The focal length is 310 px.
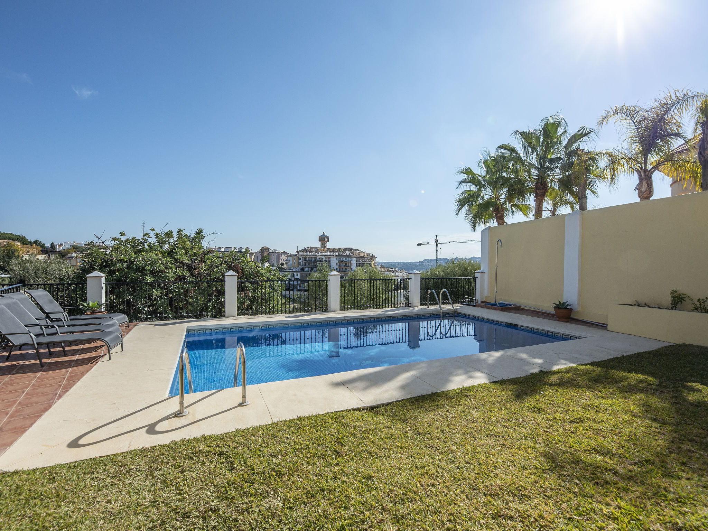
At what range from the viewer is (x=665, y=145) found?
768 centimetres

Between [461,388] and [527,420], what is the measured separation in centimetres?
92

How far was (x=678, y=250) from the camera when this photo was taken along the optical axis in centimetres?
649

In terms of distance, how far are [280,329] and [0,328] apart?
4878mm

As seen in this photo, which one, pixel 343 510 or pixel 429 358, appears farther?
pixel 429 358

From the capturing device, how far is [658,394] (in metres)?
3.44

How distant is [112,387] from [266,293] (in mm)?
6110

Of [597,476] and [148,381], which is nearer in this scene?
[597,476]

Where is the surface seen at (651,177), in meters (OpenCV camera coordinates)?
(7.69, -2.27, 7.98)

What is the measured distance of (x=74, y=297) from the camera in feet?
27.5

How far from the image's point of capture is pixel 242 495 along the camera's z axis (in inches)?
75.0

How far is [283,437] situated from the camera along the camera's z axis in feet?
8.43

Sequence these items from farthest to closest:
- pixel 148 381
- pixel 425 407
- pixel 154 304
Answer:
pixel 154 304
pixel 148 381
pixel 425 407

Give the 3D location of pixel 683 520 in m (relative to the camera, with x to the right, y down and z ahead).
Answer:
(1.83, 1.42, 1.72)

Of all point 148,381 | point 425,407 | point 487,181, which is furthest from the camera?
point 487,181

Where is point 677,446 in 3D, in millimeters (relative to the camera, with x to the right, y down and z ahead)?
(2548, 1424, 2436)

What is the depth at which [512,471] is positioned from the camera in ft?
6.98

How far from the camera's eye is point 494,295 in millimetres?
11500

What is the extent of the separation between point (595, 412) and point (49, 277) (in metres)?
17.0

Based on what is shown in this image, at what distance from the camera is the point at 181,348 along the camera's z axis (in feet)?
18.9

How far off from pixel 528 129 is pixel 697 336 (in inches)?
338

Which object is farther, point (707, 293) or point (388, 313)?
point (388, 313)

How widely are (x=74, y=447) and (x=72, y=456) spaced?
5.8 inches
